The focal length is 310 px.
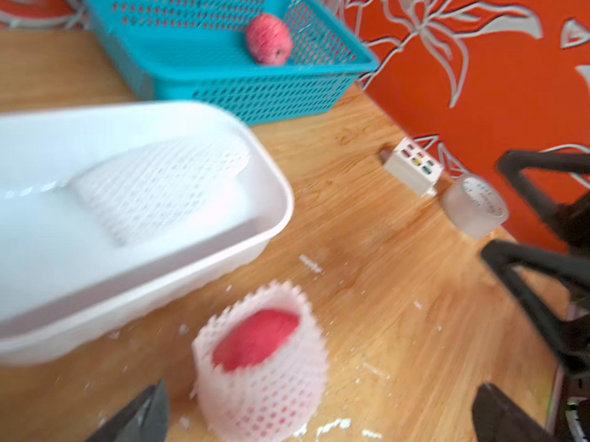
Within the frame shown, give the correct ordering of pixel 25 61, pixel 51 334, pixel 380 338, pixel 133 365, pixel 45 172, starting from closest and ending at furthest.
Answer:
pixel 51 334 → pixel 133 365 → pixel 45 172 → pixel 380 338 → pixel 25 61

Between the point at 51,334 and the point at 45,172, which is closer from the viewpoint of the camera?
the point at 51,334

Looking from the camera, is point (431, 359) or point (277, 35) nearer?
point (431, 359)

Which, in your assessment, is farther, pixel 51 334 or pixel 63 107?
pixel 63 107

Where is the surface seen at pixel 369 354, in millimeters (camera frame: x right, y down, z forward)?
(76, 125, 299)

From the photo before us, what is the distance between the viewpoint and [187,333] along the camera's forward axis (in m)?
0.26

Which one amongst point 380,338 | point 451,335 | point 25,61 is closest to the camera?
point 380,338

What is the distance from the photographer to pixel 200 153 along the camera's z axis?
0.963 feet

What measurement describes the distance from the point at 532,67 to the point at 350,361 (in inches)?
21.55

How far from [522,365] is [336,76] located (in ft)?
1.41

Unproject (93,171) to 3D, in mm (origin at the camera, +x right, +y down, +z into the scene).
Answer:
(-160, -37, 264)

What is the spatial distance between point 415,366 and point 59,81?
487mm

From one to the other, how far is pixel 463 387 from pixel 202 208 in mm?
319

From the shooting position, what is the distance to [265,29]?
1.628ft

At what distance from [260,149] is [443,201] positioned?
33.6 centimetres

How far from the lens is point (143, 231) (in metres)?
0.26

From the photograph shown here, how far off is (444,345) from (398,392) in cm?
8.8

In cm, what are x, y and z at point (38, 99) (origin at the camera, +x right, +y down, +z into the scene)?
(-26.5, -11.8, 34.9)

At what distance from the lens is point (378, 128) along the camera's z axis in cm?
56.8

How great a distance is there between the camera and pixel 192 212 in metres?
0.29

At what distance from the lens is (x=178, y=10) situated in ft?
1.57

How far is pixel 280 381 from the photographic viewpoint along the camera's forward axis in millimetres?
170

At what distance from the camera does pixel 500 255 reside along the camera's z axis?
14.5 centimetres
